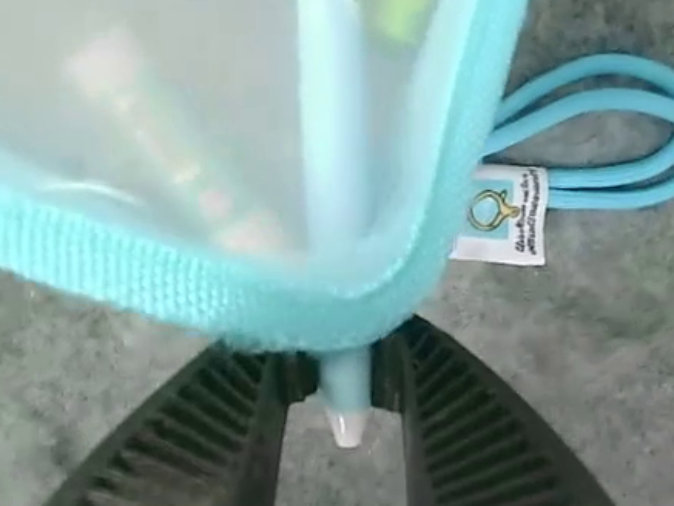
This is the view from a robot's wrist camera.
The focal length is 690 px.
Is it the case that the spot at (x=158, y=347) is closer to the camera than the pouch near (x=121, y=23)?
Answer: No.
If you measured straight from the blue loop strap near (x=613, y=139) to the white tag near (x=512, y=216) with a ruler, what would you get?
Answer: 3.7 cm.
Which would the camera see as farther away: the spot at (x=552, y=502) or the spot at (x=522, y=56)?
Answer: The spot at (x=522, y=56).
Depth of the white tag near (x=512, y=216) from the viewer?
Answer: 20.8 cm.
